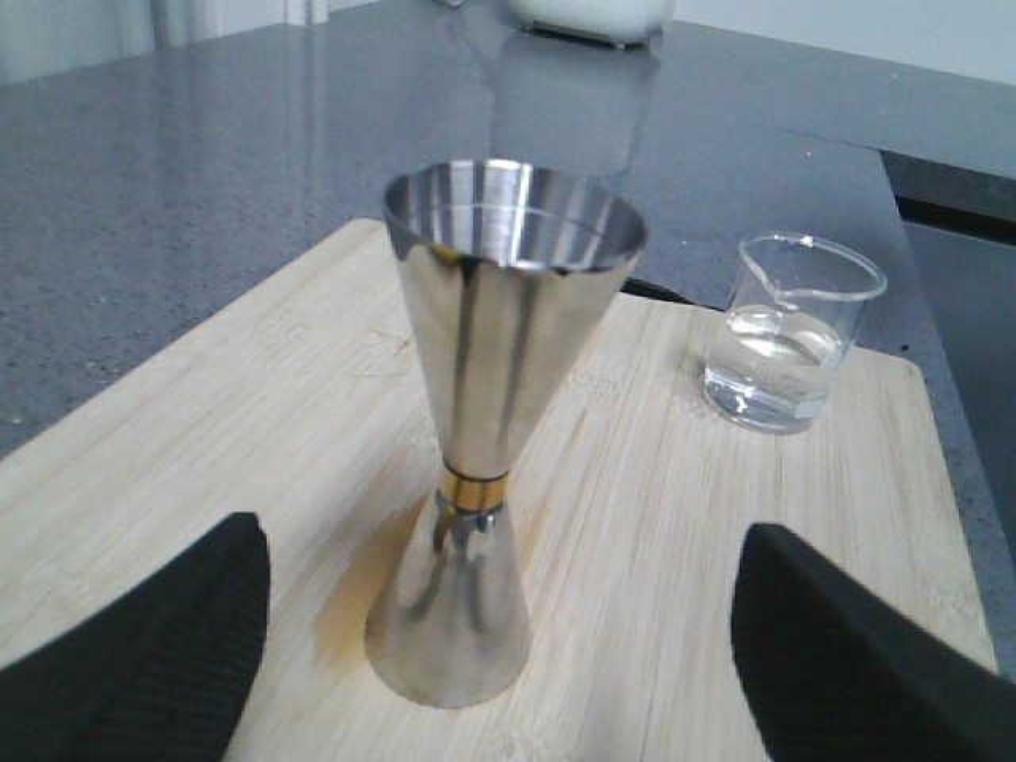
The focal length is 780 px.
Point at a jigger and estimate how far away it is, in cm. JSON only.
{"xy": [542, 273], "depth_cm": 11.8}
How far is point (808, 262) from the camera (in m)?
0.287
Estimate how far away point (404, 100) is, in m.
0.658
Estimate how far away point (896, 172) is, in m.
0.745
